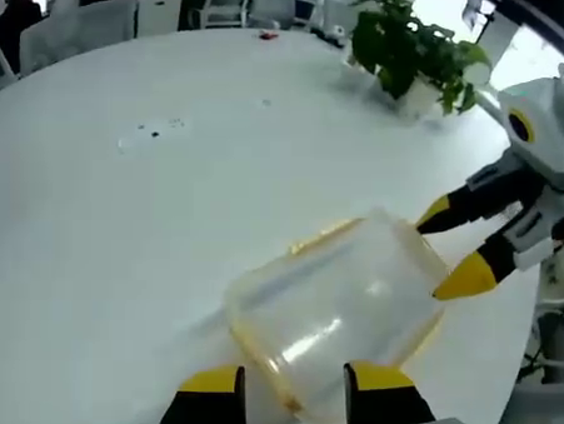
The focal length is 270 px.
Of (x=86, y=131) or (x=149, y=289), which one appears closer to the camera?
(x=149, y=289)

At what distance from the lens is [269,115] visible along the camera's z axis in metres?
0.422

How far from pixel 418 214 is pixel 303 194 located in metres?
0.180

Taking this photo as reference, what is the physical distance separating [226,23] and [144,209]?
2.842 metres

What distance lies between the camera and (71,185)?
252mm

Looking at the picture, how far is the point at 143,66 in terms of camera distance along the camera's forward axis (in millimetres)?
483

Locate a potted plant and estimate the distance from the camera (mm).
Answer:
[415, 54], 445 mm

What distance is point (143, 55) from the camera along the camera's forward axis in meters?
0.531

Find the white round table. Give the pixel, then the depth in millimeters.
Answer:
(78, 229), 221 millimeters

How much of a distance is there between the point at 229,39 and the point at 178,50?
0.658ft

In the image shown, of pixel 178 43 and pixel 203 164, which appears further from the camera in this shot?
pixel 178 43

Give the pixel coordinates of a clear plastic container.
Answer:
(334, 313)

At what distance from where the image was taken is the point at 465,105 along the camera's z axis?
52.8 cm

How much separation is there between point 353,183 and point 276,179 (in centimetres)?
11.0

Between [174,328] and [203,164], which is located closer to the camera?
[174,328]

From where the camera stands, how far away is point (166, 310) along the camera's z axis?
7.84 inches

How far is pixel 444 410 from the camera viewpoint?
0.179m

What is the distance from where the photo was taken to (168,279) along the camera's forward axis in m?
0.217

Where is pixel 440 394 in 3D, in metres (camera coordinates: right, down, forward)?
(0.166, 0.187, 0.191)

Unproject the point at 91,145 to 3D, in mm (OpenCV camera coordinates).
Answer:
(-270, -102, 299)
